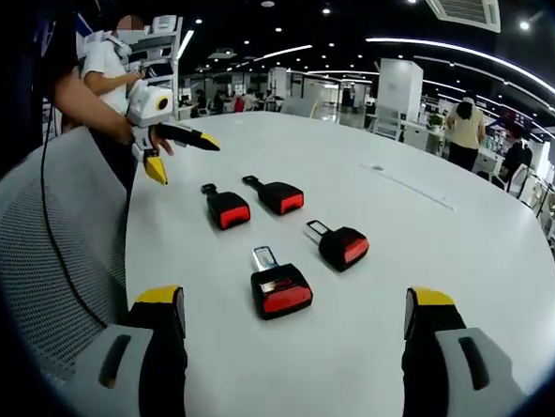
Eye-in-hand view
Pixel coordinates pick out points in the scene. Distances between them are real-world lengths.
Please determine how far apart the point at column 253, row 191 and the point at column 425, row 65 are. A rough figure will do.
approximately 612 cm
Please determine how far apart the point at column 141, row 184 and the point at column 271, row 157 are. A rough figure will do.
approximately 39 cm
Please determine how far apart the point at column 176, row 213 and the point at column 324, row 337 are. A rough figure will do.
approximately 30 cm
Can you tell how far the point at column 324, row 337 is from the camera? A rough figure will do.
approximately 15 cm
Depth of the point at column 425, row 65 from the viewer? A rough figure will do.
approximately 312 cm
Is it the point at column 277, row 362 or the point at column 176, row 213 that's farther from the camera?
the point at column 176, row 213
